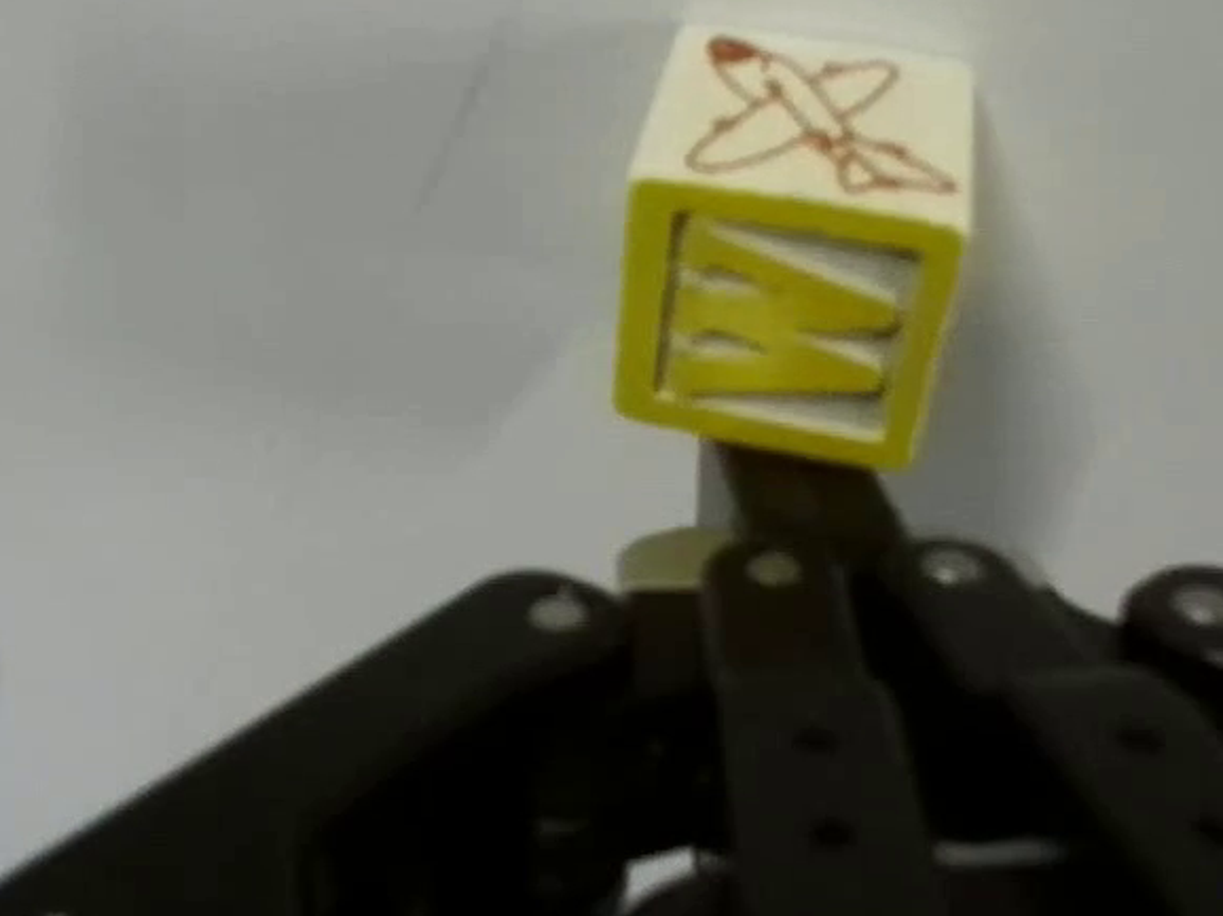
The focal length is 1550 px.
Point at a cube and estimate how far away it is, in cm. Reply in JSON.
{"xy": [794, 240], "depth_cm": 14.5}
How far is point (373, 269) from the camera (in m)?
0.200
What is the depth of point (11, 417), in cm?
23.6
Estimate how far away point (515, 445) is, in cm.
21.2
